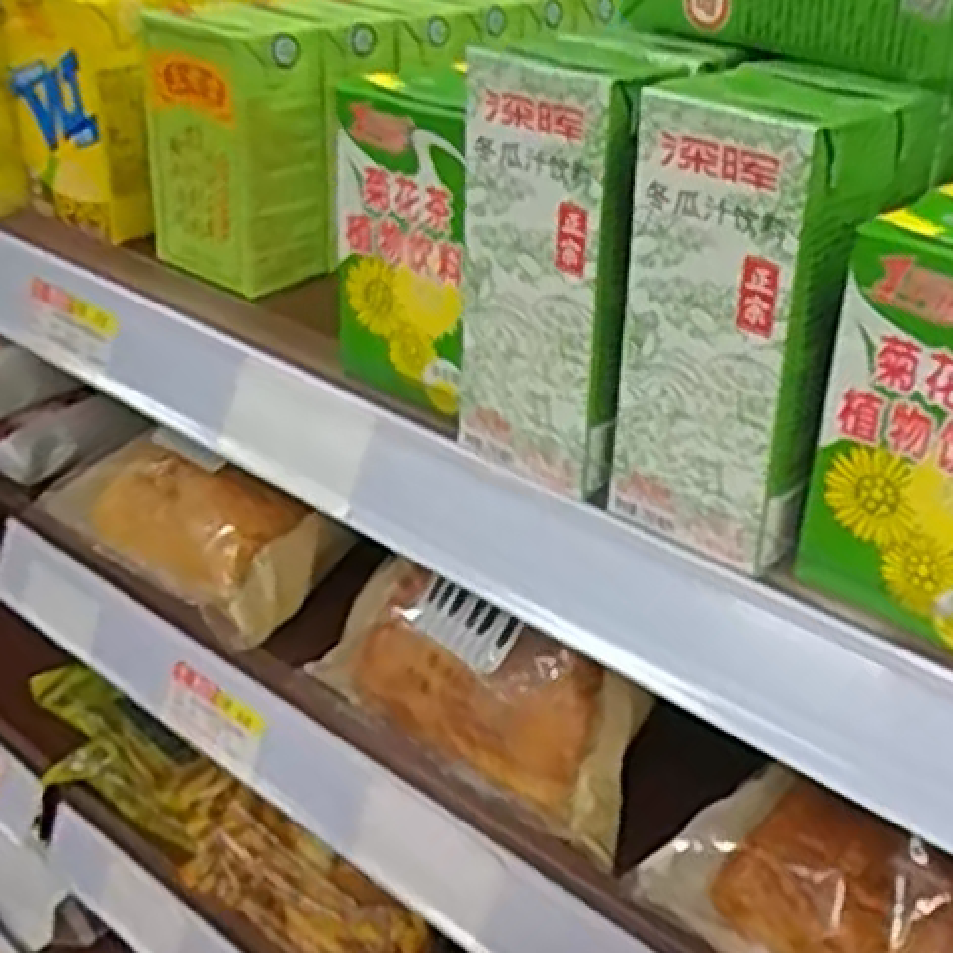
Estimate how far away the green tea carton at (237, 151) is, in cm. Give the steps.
Edge pixels: (231, 2), (251, 300)
Real size ~ 12.4 cm
Apparent size = sqrt((251 - 231)**2 + (300 - 2)**2) = 299 px
Focal length ~ 1230 px
Depth = focal length * real size / apparent size = 1230 * 12.4 / 299 = 51.0 cm
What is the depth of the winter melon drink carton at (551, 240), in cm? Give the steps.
Edge pixels: (572, 38), (504, 465)
Real size ~ 13.6 cm
Apparent size = sqrt((572 - 504)**2 + (465 - 38)**2) = 432 px
Depth = focal length * real size / apparent size = 1230 * 13.6 / 432 = 38.7 cm
